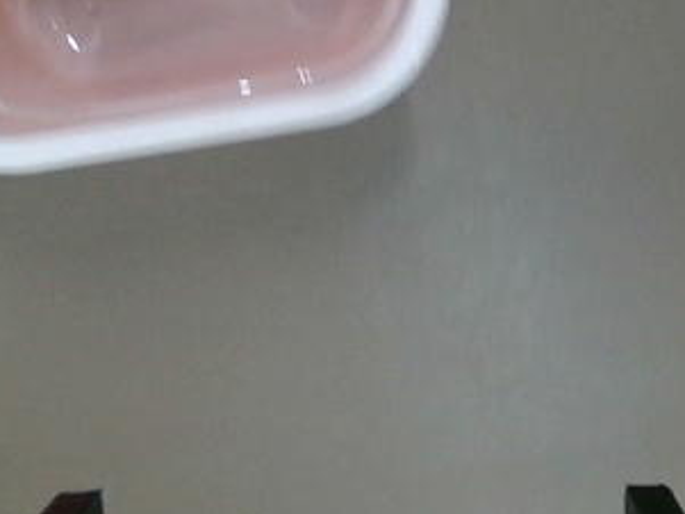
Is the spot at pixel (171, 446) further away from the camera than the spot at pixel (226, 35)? Yes
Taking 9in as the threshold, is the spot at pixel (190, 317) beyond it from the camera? Yes
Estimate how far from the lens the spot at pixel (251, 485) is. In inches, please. 22.1in
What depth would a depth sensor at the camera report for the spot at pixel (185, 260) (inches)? 20.5in
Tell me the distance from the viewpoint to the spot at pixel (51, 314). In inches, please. 20.8in
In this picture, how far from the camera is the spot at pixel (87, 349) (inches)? 21.1in
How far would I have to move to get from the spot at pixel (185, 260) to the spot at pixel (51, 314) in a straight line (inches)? 3.3in
